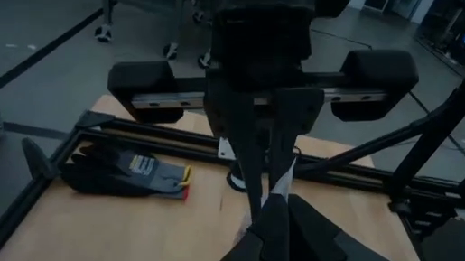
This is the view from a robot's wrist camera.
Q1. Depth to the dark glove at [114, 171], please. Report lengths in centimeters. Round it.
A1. Roughly 54 cm from the viewpoint.

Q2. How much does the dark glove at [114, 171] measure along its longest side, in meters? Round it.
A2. close to 0.22 m

